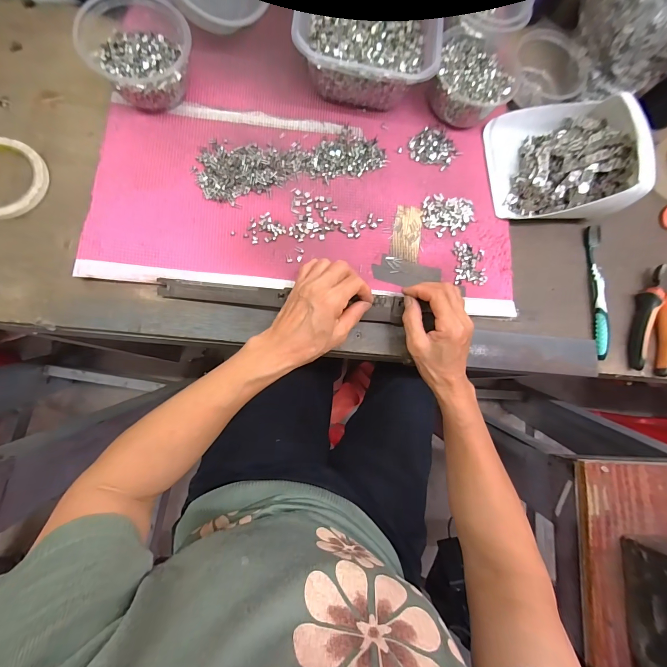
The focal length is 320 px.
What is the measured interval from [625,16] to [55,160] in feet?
2.38

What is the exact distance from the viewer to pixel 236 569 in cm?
25.1

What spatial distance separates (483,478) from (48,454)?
606 millimetres

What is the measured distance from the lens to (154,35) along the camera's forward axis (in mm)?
392

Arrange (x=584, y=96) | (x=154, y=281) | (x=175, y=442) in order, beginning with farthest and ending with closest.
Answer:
1. (x=584, y=96)
2. (x=154, y=281)
3. (x=175, y=442)

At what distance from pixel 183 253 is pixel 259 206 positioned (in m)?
0.11

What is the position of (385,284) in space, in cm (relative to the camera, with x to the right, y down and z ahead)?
(6.5, -6.2, 40.6)

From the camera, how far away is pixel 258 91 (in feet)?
1.40

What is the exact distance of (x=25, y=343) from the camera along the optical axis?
97.9 centimetres

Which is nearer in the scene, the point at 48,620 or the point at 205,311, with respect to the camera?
the point at 48,620

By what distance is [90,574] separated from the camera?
0.21m

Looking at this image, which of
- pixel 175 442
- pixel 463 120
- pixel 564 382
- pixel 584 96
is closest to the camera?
pixel 175 442

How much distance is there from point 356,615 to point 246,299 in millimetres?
310

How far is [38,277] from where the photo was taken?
364mm

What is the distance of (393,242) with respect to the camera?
0.42 meters

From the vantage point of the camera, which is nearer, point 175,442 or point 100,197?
point 175,442

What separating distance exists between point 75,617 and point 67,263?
343 mm

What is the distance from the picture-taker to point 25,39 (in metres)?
0.41

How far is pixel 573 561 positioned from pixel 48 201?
32.38 inches

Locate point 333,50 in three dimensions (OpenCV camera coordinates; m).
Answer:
(0.000, -0.335, 0.383)

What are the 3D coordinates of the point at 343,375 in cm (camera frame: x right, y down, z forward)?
(3.2, 13.7, 104.7)

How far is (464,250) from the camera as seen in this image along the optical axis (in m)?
0.42

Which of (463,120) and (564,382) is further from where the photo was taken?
(564,382)
